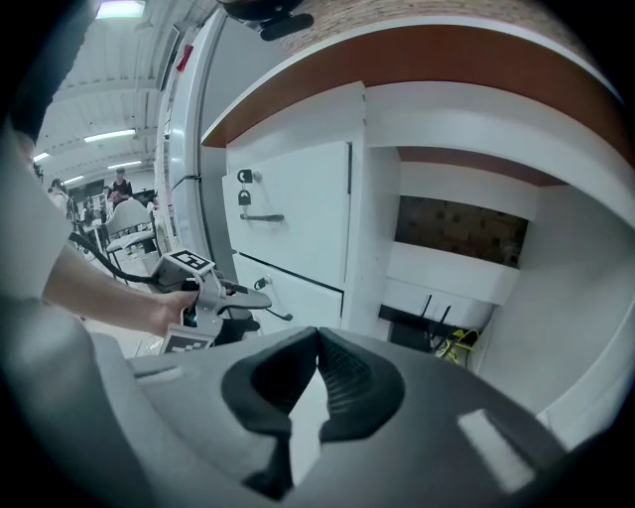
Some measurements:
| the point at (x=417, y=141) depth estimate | 5 in |
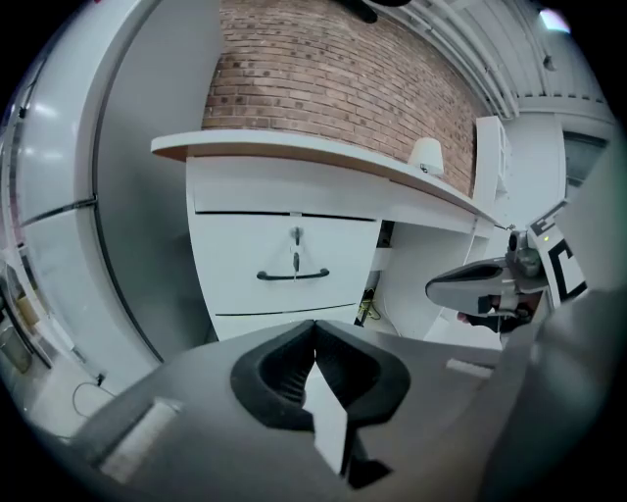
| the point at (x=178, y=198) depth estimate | 16 in |
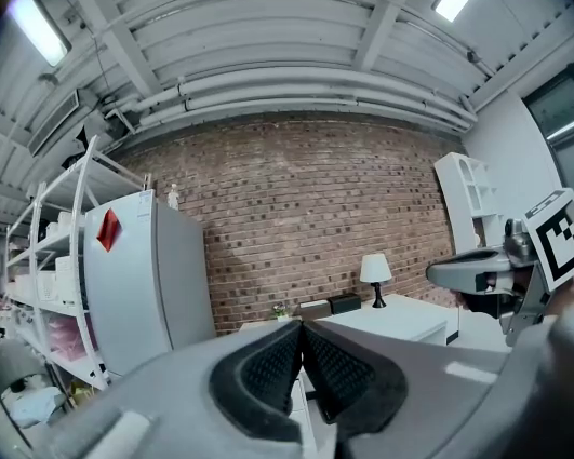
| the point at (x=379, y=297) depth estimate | 37 in |
